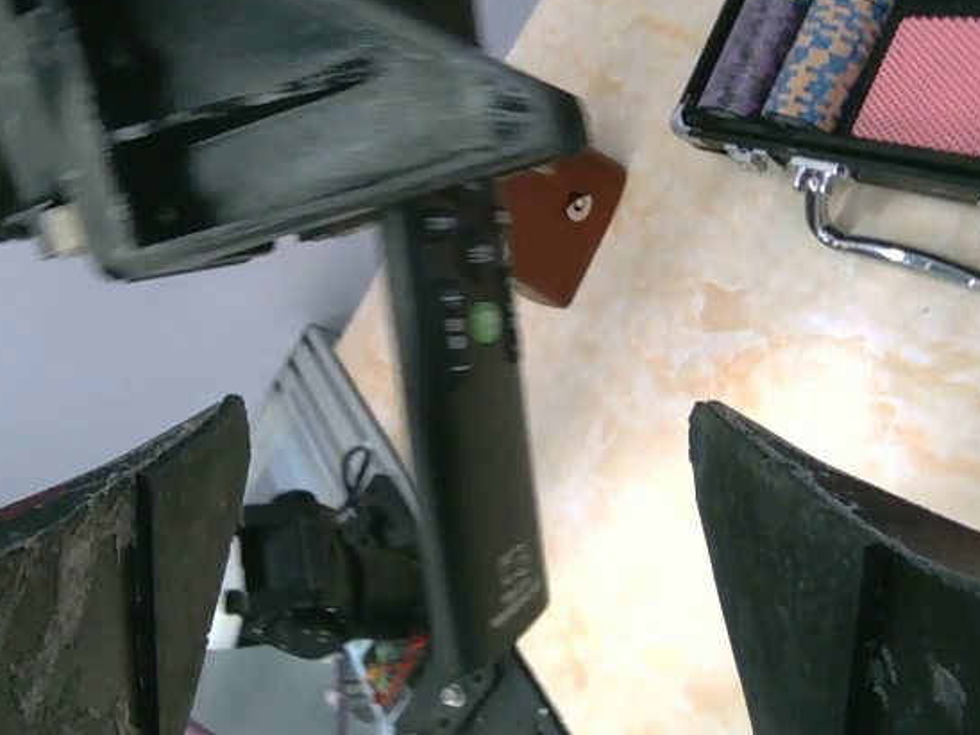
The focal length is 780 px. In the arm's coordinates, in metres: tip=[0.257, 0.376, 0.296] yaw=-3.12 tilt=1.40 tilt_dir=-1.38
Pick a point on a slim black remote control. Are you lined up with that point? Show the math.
Slim black remote control: at (442, 229)
Spot straight below the gripper: (939, 569)
Error right in the image ≈ 0.001 m
Error up in the image ≈ 0.039 m
Image right, in the arm's axes = (cos(yaw), sin(yaw)) = (cos(-3.12), sin(-3.12)) = (-1.000, -0.022)
Image up, in the arm's axes = (-sin(yaw), cos(yaw)) = (0.022, -1.000)
Move = error right × image right + error up × image up = 0.001 × (-1.000, -0.022) + 0.039 × (0.022, -1.000) = (0.000, -0.039) m
New position = tip + move = (0.257, 0.376) + (0.000, -0.039) = (0.257, 0.337) m
Length of the move = √(0.000² + (-0.039)²) = 0.039 m
Lined up (within 0.02 m)? 0.039 ≥ 0.02, so no
